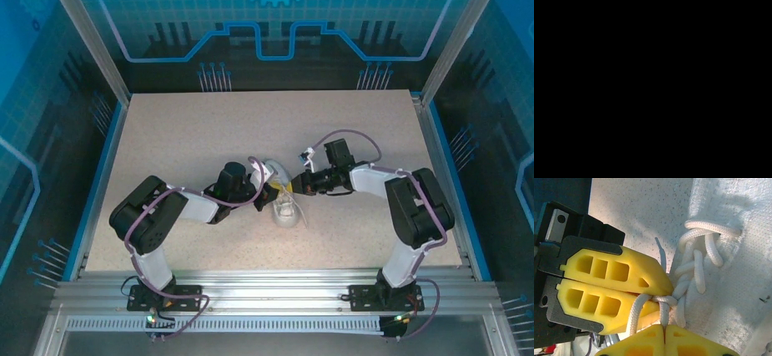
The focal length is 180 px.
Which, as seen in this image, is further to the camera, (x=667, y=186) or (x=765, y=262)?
(x=667, y=186)

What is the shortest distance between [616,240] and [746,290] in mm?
117

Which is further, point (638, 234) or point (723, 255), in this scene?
point (638, 234)

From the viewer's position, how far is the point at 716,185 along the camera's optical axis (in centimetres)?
11.6

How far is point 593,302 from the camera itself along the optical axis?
0.111m

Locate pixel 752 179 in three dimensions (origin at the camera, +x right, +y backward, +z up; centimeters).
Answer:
(5.4, -9.6, 4.8)

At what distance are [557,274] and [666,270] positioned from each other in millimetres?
124

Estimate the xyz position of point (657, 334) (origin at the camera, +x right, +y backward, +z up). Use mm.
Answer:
(2, -80, -29)

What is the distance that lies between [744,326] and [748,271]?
0.098ft

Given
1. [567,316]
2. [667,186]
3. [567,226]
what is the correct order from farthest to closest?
[667,186] > [567,226] > [567,316]

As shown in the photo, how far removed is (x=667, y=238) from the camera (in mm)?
215

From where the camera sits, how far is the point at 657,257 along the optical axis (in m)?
0.234

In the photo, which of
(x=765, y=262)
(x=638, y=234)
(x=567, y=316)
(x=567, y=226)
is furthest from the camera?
(x=638, y=234)

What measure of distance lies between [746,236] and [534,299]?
136mm

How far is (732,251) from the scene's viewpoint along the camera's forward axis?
0.102 meters

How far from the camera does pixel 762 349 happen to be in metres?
0.104

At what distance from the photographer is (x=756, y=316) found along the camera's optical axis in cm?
9.2

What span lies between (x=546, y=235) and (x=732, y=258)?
0.425ft

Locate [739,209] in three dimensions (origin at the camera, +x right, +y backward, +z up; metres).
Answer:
(0.050, -0.102, 0.033)

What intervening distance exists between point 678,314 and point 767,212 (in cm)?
7.1

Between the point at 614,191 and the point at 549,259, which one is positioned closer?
the point at 549,259

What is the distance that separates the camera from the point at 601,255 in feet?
0.357

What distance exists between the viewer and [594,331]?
10.5 cm
